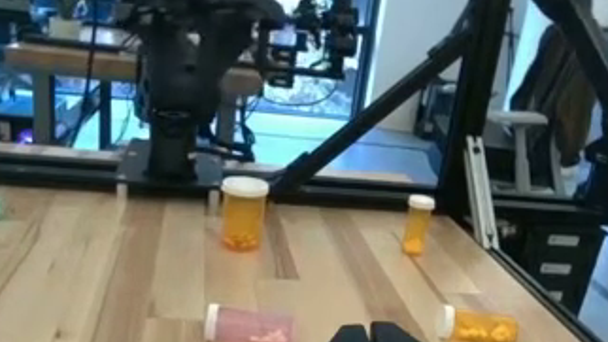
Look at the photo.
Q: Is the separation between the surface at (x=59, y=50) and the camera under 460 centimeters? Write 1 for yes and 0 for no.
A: 1
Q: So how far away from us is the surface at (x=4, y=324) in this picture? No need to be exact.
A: about 43 centimeters
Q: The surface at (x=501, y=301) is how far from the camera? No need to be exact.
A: about 58 centimeters
